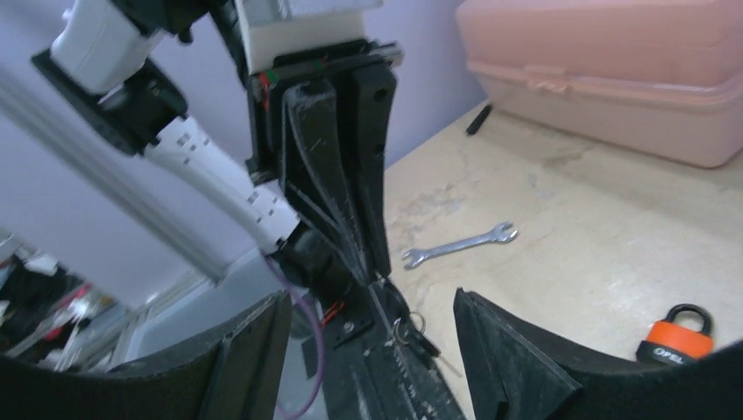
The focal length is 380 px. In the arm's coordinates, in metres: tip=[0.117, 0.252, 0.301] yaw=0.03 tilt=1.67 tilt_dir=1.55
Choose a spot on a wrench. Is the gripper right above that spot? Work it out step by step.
Wrench: pixel (498, 235)
Where the gripper would land: below the image
Error right in the image: about 0.026 m
Error up in the image: about 0.282 m
Image right, in the arm's axes = (cos(yaw), sin(yaw)) = (cos(0.03), sin(0.03)) = (1.000, 0.030)
Image up, in the arm's axes = (-sin(yaw), cos(yaw)) = (-0.030, 1.000)
Move = error right * image right + error up * image up = 0.026 * (1.000, 0.030) + 0.282 * (-0.030, 1.000) = (0.018, 0.283) m
New position = tip + move = (0.117, 0.252) + (0.018, 0.283) = (0.135, 0.535) m
Length of the move = sqrt(0.018^2 + 0.283^2) = 0.284 m
Lined up (within 0.02 m)? 0.284 >= 0.02, so no
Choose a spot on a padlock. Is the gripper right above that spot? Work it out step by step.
Padlock: pixel (674, 345)
Where the gripper would land: below the image
Error right in the image: about 0.133 m
Error up in the image: about 0.074 m
Image right, in the arm's axes = (cos(yaw), sin(yaw)) = (cos(0.03), sin(0.03)) = (1.000, 0.030)
Image up, in the arm's axes = (-sin(yaw), cos(yaw)) = (-0.030, 1.000)
Move = error right * image right + error up * image up = 0.133 * (1.000, 0.030) + 0.074 * (-0.030, 1.000) = (0.131, 0.078) m
New position = tip + move = (0.117, 0.252) + (0.131, 0.078) = (0.248, 0.330) m
Length of the move = sqrt(0.131^2 + 0.078^2) = 0.152 m
Lined up (within 0.02 m)? 0.152 >= 0.02, so no
